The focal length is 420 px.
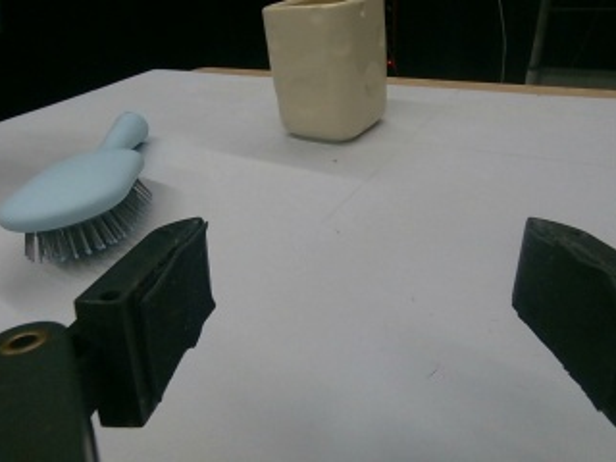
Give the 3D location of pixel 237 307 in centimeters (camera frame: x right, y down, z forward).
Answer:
(-3.4, 3.8, 20.9)

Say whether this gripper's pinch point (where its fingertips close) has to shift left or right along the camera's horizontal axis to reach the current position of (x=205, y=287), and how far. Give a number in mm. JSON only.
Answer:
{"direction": "left", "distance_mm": 38}

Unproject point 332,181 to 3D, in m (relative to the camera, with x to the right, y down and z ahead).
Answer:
(0.018, -0.036, 0.305)

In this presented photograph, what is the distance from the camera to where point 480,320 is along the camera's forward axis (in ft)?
0.590

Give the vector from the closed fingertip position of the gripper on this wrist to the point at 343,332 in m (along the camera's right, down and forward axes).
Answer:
(0.002, 0.037, 0.075)

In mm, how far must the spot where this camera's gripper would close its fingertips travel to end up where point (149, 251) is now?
54

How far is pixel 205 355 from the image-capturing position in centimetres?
18.6

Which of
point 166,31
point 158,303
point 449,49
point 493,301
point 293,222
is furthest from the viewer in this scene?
point 449,49

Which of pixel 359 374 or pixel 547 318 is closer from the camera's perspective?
pixel 547 318

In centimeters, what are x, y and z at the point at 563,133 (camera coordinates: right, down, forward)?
(20.4, -7.8, 32.2)

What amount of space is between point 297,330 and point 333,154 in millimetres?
187

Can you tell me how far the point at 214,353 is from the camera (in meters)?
0.186

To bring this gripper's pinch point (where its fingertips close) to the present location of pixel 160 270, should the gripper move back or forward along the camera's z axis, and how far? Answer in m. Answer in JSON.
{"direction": "back", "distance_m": 0.033}

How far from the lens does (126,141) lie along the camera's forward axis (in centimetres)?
38.2

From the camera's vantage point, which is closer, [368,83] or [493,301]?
[493,301]

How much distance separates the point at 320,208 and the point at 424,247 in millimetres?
78

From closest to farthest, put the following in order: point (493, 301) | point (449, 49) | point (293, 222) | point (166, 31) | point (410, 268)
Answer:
point (493, 301) → point (410, 268) → point (293, 222) → point (166, 31) → point (449, 49)

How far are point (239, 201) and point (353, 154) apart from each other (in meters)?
0.102

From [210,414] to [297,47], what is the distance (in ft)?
0.883

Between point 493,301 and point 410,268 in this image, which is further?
point 410,268

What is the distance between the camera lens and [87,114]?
0.525 metres

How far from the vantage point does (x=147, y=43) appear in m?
1.302

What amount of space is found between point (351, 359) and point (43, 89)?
3.938ft

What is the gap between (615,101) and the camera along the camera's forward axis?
0.367 m

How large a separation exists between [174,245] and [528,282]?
0.262ft

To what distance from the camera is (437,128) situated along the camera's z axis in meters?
0.364

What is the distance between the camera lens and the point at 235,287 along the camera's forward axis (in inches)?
8.70
